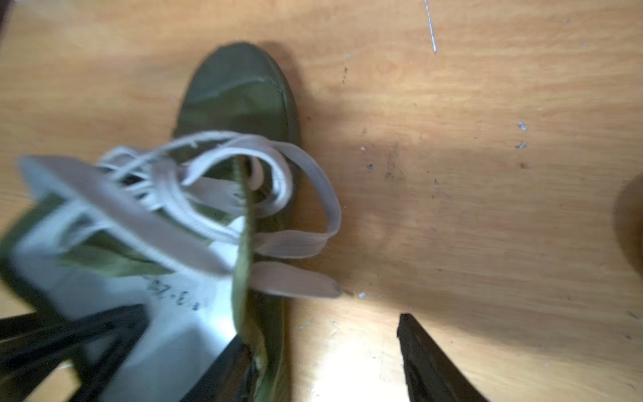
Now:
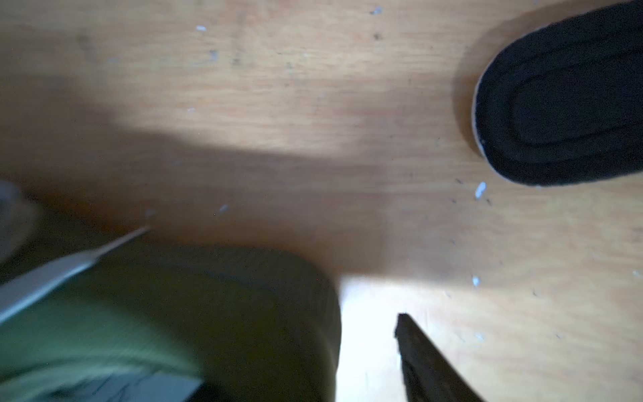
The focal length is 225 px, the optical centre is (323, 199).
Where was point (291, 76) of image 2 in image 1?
[438, 190]
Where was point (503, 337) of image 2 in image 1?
out of view
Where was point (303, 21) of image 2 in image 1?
[451, 150]
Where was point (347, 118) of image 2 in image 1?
[493, 232]
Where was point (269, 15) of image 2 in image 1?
[420, 143]
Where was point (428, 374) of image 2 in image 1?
on the gripper
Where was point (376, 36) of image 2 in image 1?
[522, 165]
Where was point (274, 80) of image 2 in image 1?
[421, 192]
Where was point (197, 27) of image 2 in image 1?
[359, 148]
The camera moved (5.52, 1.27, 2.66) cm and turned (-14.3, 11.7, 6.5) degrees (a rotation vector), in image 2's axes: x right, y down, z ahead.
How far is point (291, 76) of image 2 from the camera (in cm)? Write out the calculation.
Match in image 1: (438, 190)
Lens distortion: small, but non-square pixels can throw off triangulation
Depth by eye ~ 11.7 cm
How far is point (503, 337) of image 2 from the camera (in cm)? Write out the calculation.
Match in image 1: out of view, so can't triangulate
Depth by eye ~ 11.9 cm
